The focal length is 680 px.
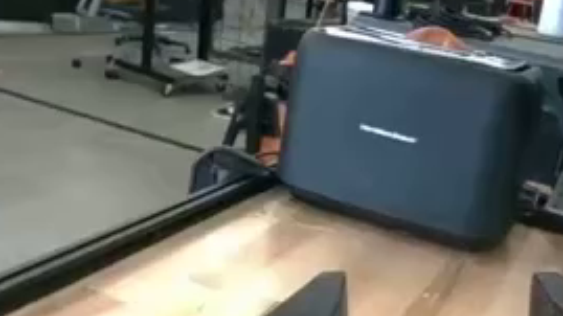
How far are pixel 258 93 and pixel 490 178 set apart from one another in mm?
2642

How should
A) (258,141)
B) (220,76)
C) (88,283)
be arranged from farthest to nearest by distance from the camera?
(220,76), (258,141), (88,283)

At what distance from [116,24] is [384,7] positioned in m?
5.658

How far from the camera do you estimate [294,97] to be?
26.55 inches

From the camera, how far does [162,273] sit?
52.6 centimetres

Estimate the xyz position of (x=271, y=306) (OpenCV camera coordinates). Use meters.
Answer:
(-0.006, 0.108, 0.496)

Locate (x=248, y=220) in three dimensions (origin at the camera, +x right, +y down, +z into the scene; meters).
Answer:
(-0.029, 0.059, 0.645)

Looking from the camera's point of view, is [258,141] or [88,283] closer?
[88,283]

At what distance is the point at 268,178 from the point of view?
2.389 feet

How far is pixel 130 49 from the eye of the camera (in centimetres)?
614.4

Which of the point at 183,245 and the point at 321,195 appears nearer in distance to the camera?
the point at 183,245

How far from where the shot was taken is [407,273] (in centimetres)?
57.3

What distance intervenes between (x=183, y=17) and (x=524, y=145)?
511.9 centimetres

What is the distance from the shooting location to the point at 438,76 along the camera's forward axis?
599 millimetres

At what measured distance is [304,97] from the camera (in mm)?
668

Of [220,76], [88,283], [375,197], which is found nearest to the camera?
[88,283]

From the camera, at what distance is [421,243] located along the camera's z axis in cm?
63.7

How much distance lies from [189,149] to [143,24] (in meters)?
1.798

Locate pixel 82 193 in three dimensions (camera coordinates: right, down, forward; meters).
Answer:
(-0.857, 0.160, 3.120)

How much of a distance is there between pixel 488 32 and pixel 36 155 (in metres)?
2.778

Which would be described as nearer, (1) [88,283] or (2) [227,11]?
(1) [88,283]

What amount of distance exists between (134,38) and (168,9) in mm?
631

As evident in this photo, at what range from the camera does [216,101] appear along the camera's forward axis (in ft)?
16.682
